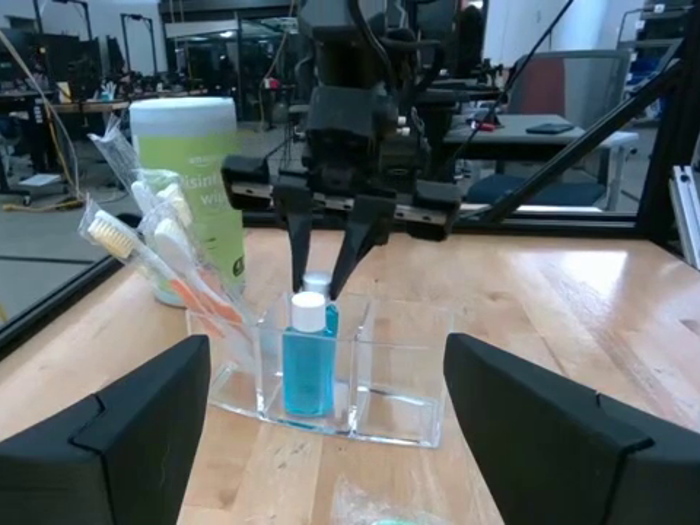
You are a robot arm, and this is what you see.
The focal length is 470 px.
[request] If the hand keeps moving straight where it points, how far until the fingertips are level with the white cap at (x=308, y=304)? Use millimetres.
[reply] 188 millimetres
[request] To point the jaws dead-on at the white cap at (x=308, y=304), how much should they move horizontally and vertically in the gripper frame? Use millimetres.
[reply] right: 7 millimetres and down: 74 millimetres
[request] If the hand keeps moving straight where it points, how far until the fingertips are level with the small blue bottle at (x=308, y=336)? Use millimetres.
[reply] 179 millimetres
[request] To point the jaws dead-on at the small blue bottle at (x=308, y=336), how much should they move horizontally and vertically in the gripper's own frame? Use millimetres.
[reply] right: 7 millimetres and down: 93 millimetres
